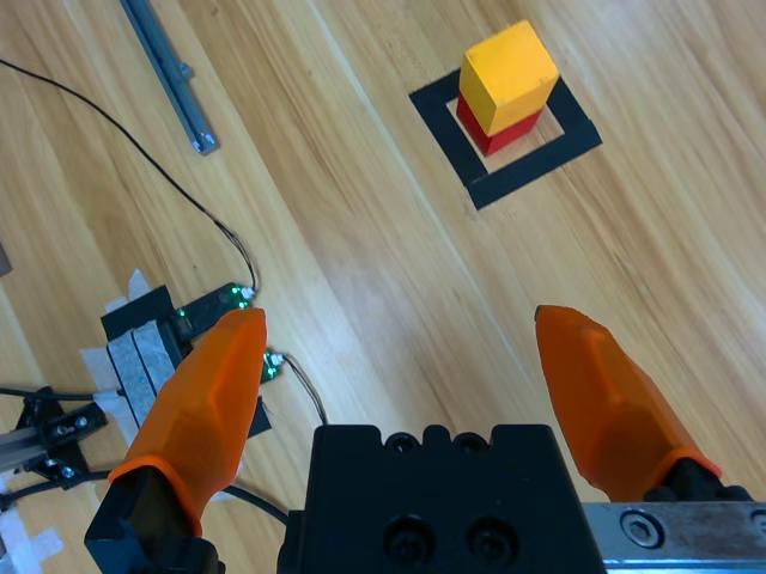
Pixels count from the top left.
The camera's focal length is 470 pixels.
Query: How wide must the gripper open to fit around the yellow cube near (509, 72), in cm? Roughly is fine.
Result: 6
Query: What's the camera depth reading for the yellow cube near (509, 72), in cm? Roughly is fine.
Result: 26
